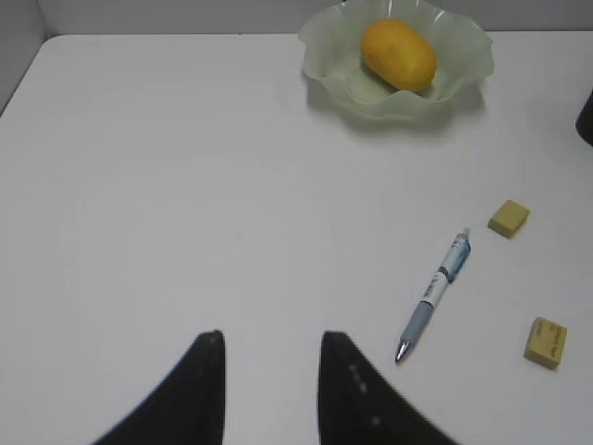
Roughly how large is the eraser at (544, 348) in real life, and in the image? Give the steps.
True size ≈ 3.3 cm
Edges: (540, 364), (553, 322)
Apparent size = √((553 − 540)² + (364 − 322)²) = 44 px
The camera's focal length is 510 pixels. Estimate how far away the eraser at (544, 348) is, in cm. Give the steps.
Distance from the camera = focal length × true size / apparent size = 510 × 3.3 / 44 = 38.2 cm
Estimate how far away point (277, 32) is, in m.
0.693
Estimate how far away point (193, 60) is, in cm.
65.3
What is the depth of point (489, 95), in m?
0.591
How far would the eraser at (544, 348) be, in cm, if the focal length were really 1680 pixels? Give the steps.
Distance from the camera = focal length × true size / apparent size = 1680 × 3.3 / 44 = 126.0 cm
